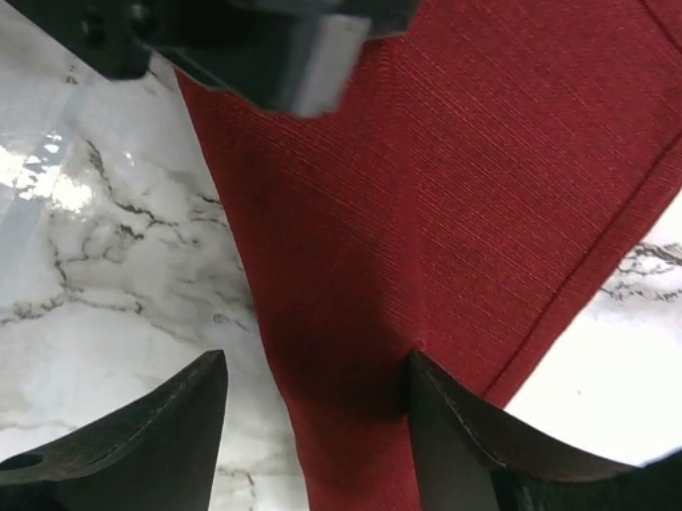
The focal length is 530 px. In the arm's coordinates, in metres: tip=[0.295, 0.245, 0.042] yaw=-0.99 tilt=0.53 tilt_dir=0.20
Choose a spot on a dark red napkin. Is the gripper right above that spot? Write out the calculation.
Dark red napkin: at (508, 143)
Spot straight below the gripper: (309, 351)
Gap right in the image ~ 0.065 m
Gap up in the image ~ 0.057 m
Image right, in the arm's axes = (cos(yaw), sin(yaw)) = (cos(-0.99), sin(-0.99)) = (0.549, -0.836)
Image up, in the arm's axes = (-sin(yaw), cos(yaw)) = (0.836, 0.549)
Move = gap right * image right + gap up * image up = 0.065 * (0.549, -0.836) + 0.057 * (0.836, 0.549) = (0.083, -0.023) m
New position = tip + move = (0.295, 0.245) + (0.083, -0.023) = (0.378, 0.222) m
Distance to move = sqrt(0.083**2 + (-0.023)**2) = 0.086 m
Lined up (within 0.02 m)? 0.086 >= 0.02, so no
